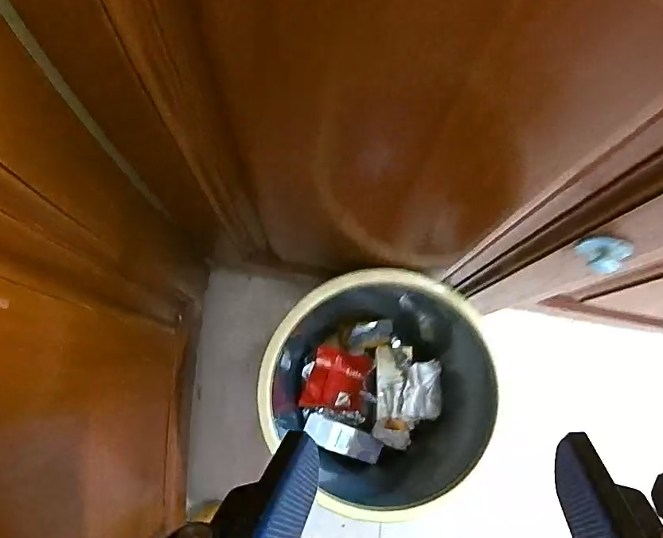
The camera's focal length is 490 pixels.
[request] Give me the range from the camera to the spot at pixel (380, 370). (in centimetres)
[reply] It's about 63.8 centimetres away.
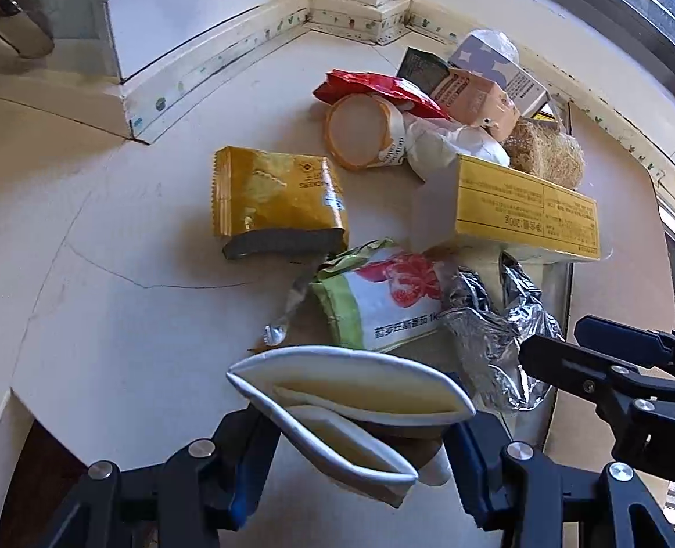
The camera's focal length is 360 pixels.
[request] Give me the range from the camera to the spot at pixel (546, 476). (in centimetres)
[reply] It's about 5.9 centimetres away.
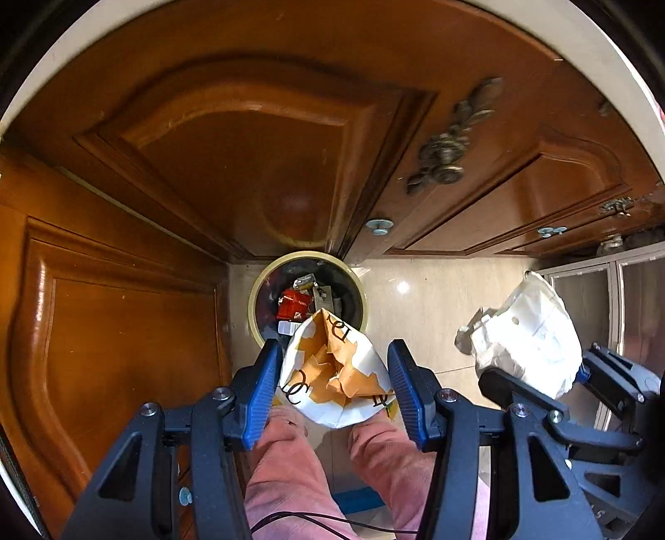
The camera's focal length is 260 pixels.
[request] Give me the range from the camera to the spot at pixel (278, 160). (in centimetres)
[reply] It's about 19.4 centimetres away.
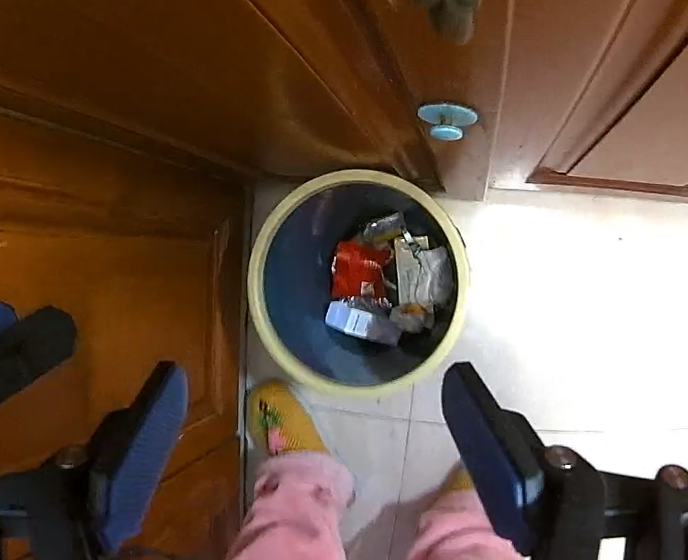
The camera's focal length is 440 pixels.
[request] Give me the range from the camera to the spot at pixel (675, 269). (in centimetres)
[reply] It's about 55.0 centimetres away.
